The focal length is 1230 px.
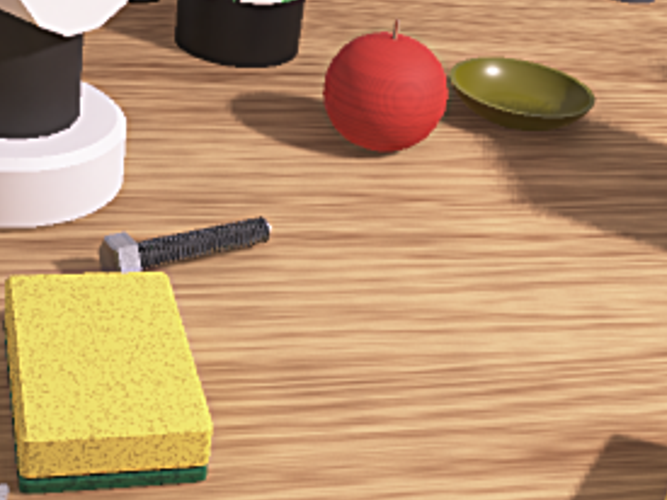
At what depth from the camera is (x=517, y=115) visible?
0.67 meters

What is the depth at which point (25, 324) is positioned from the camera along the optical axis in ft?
1.40

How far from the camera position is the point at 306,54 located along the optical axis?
747mm

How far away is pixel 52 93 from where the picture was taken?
20.46 inches

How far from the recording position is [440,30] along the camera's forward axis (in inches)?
32.16

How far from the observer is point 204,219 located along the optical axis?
557mm

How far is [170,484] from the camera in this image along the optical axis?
40.4 cm

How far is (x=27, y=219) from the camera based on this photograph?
520 millimetres
